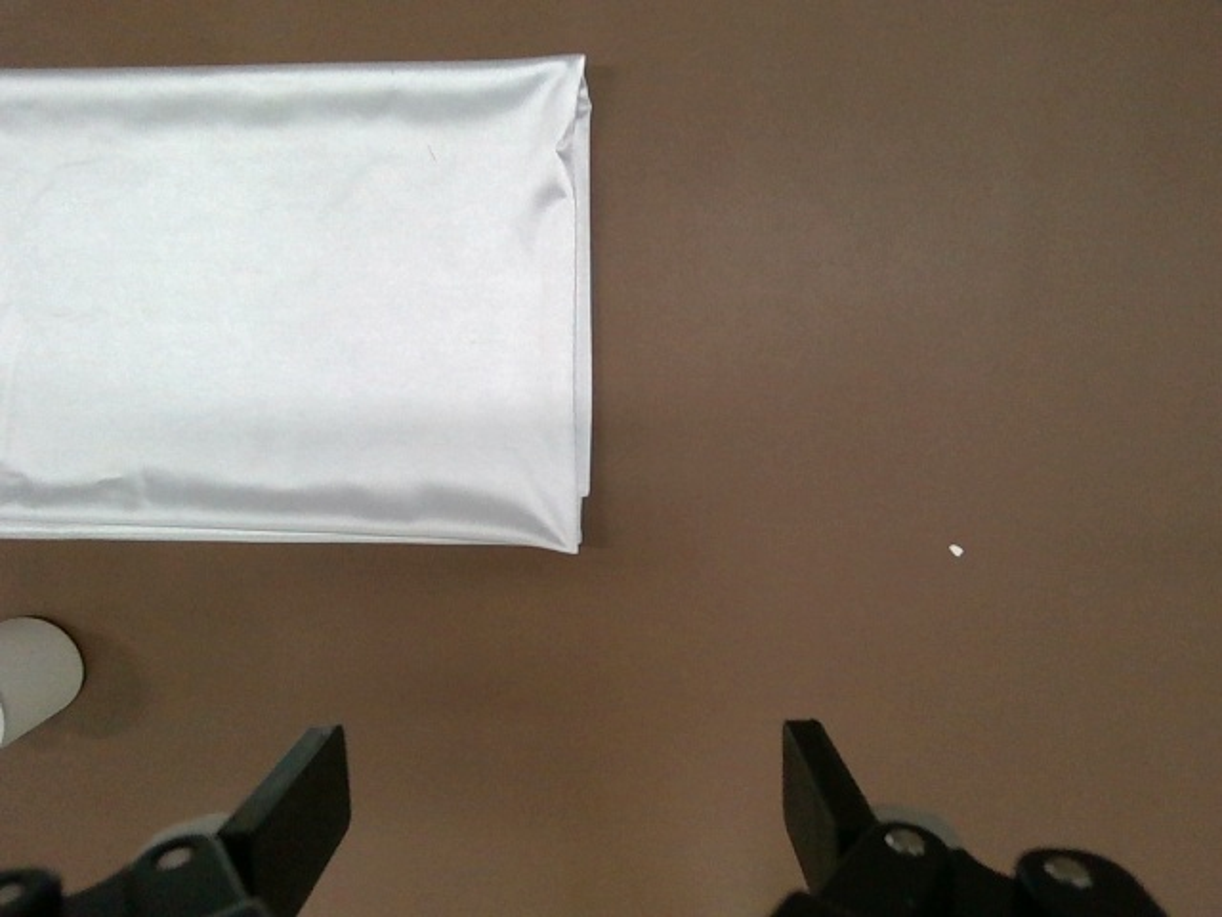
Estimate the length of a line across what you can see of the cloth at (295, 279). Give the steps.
True size ≈ 34.8 cm
Opposite edges: (295, 67), (295, 539)
Apparent size = 539 - 67 = 472 px
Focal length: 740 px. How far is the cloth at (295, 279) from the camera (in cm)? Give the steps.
Distance = focal length · true size / apparent size = 740 · 34.8 / 472 = 54.6 cm
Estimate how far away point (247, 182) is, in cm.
53.9
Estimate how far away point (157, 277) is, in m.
0.556
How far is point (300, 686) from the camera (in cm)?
60.9
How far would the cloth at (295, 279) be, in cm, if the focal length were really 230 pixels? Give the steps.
Distance = focal length · true size / apparent size = 230 · 34.8 / 472 = 17.0 cm
